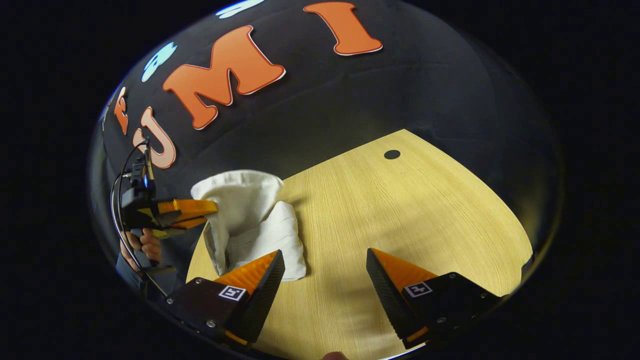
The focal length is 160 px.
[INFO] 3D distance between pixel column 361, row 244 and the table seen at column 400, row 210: 12.1 centimetres
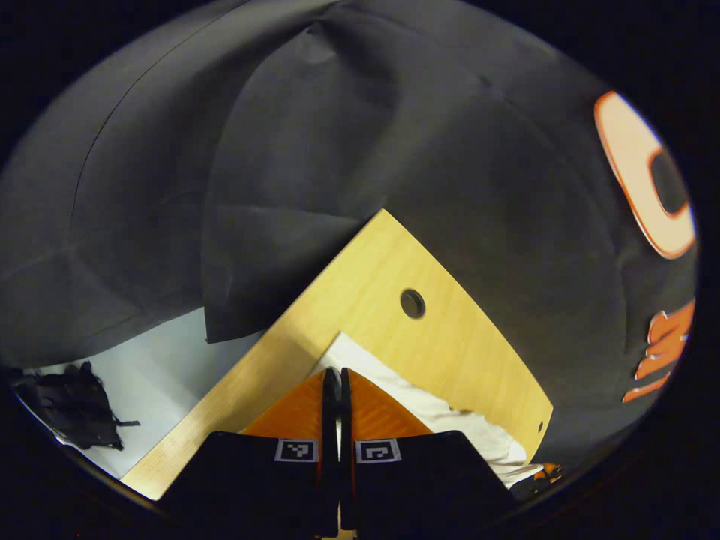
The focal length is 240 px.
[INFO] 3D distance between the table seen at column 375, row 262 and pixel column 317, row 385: 31.4 centimetres
